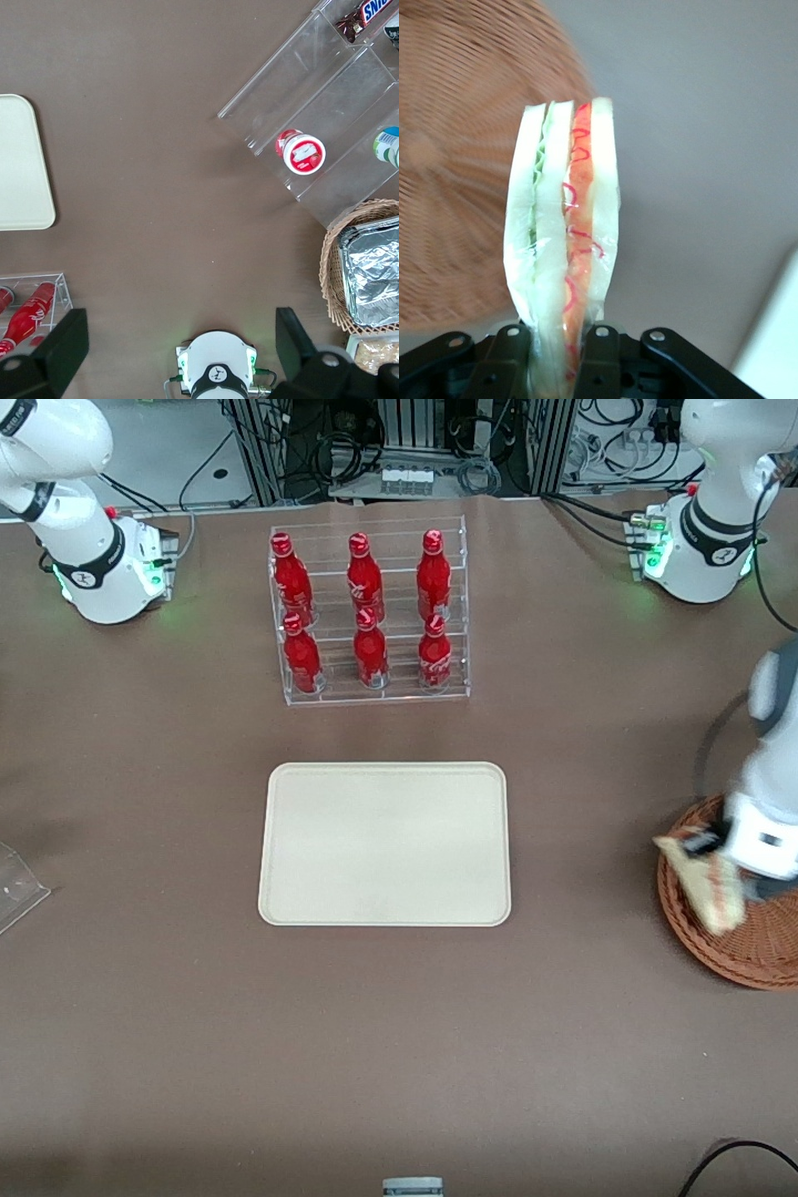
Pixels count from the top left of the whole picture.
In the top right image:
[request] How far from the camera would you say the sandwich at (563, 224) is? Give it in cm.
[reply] The depth is 12.9 cm.
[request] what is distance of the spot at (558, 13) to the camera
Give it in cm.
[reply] Around 27.2 cm.
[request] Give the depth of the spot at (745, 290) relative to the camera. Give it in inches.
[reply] Somewhere near 12.9 in.
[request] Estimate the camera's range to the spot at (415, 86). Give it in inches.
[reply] Roughly 10.3 in from the viewpoint.
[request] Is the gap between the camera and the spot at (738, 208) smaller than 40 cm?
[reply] yes
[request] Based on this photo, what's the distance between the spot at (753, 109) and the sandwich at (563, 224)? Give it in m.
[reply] About 0.245 m apart.
